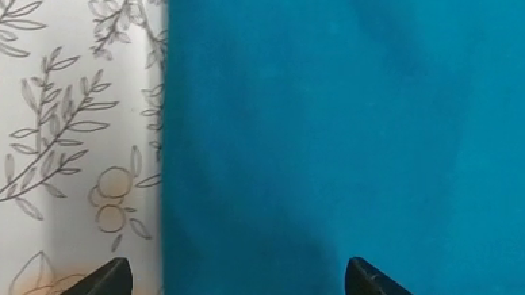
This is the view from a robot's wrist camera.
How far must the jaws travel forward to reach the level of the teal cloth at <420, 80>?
Roughly 2.0 inches.
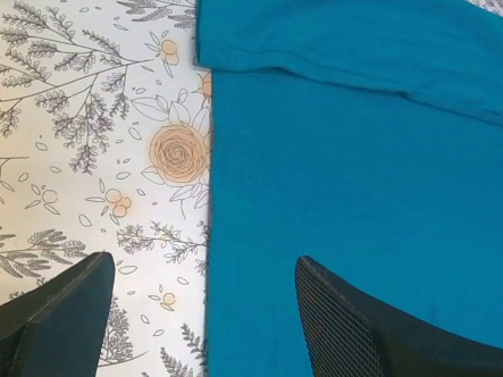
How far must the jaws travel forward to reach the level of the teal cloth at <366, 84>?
Roughly 8.6 inches.
